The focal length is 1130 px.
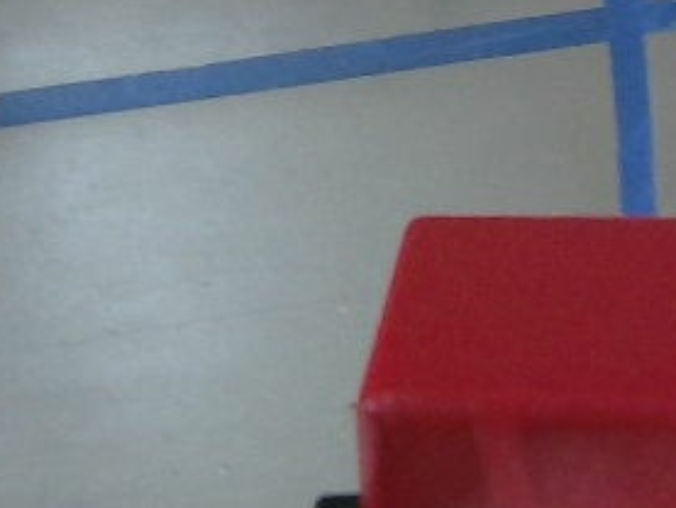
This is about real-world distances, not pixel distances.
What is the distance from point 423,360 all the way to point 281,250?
0.20 meters

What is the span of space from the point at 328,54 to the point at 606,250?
167 mm

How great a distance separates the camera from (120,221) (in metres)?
0.34

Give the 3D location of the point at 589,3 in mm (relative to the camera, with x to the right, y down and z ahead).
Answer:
(68, -67, 296)

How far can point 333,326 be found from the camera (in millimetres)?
348

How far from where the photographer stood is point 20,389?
1.209 ft

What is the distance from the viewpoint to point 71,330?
0.36m

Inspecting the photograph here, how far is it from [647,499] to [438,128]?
197mm

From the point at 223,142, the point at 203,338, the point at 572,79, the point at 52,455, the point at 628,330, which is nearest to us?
the point at 628,330

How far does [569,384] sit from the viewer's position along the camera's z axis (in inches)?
5.13

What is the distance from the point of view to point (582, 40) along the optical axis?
30.0 centimetres

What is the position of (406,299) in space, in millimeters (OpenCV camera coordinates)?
(9, 6, 150)

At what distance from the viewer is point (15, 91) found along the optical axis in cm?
32.6

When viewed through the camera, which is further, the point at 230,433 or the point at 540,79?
the point at 230,433

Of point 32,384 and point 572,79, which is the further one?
point 32,384

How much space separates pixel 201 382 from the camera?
0.36m

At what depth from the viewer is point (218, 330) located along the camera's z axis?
1.157 ft

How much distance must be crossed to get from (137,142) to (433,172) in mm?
84

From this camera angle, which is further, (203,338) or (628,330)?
(203,338)

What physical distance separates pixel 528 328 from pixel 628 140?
18.5 centimetres

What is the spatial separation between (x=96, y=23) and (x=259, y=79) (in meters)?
0.05

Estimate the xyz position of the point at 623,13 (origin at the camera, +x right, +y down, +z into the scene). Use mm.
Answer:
(77, -65, 296)

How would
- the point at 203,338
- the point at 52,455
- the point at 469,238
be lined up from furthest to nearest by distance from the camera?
1. the point at 52,455
2. the point at 203,338
3. the point at 469,238
